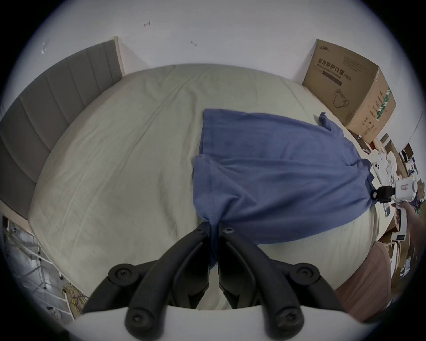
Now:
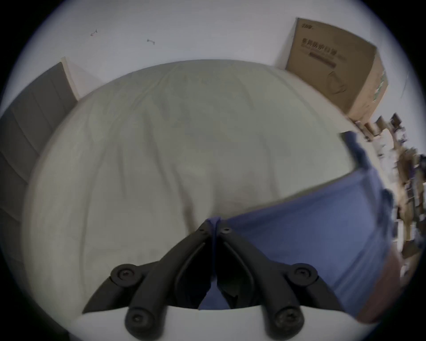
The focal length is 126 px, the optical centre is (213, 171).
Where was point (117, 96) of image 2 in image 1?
[167, 79]
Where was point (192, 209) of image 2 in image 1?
[211, 129]
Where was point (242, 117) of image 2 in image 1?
[246, 104]
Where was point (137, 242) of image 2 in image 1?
[180, 137]
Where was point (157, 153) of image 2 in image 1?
[198, 109]
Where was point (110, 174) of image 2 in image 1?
[168, 113]
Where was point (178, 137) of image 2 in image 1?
[209, 105]
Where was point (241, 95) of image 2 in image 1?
[251, 94]
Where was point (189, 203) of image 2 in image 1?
[210, 127]
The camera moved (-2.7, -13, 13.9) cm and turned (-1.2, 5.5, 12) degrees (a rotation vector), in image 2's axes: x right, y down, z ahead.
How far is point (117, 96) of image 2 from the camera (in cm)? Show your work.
Match in image 1: (167, 79)
Lens distortion: too large to triangulate
Estimated depth ~ 28.5 cm
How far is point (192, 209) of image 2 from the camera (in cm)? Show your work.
Match in image 1: (211, 129)
Lens distortion: small
With the camera's turn undone = (211, 129) rotated by (1.2, -5.5, -12) degrees = (190, 128)
Disparity in y = 128 - 209 = -81 px
Pixels from centre = 128 - 171 = -43 px
Depth = (focal length * move down - pixels from centre * move ahead) / disparity = (126 * (-13) - (-43) * 13.9) / (-81) = (-1638 - (-597.7)) / (-81) = -1040.3 / (-81) = 12.8 cm
